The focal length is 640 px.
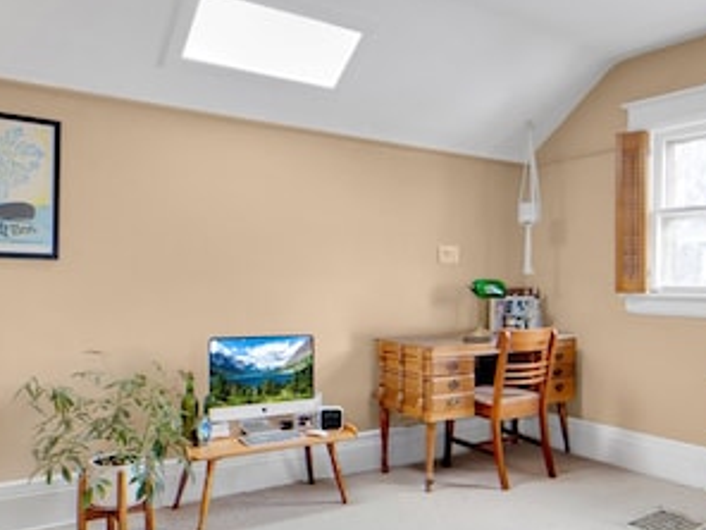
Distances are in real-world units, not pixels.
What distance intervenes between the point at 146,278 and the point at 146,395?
60 centimetres

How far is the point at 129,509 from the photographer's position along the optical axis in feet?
9.31

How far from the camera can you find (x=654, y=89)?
152 inches

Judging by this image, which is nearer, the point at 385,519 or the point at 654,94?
the point at 385,519

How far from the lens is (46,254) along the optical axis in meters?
3.18

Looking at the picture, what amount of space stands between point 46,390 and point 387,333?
6.51 feet

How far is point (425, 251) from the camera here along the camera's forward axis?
172 inches

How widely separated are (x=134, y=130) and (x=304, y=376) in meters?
1.57

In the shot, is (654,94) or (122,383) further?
(654,94)

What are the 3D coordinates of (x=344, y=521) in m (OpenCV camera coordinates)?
(-0.03, 1.27, 3.15)

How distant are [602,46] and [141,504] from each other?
11.7 feet

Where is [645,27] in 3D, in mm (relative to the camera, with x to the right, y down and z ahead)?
(1660, -1337, 3553)

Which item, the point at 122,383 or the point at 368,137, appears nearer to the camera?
the point at 122,383

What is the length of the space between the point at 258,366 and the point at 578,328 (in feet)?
7.29

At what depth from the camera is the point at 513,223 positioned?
4758 mm

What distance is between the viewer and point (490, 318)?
4526 mm

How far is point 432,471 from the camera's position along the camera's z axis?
12.3 feet

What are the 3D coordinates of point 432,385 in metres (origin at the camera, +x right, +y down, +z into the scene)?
(0.47, 0.69, 3.62)

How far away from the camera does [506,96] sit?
4132 millimetres

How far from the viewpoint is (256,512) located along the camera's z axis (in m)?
3.30

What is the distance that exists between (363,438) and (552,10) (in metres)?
2.72
